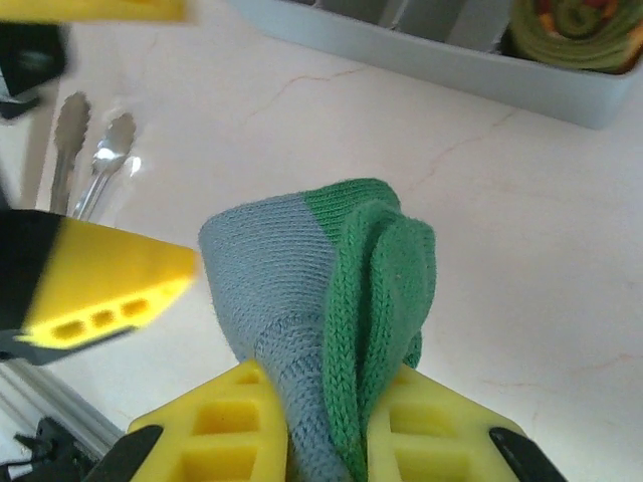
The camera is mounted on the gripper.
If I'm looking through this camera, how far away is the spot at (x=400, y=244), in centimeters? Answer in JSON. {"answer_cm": 8.1}
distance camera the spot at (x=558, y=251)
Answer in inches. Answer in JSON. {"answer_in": 9.7}
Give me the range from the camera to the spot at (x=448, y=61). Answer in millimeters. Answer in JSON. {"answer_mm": 230}
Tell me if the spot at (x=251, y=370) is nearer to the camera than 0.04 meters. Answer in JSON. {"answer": false}
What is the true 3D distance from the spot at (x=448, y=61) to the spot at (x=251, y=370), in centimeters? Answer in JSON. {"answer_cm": 21.8}
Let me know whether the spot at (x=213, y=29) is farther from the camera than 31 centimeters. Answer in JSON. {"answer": true}
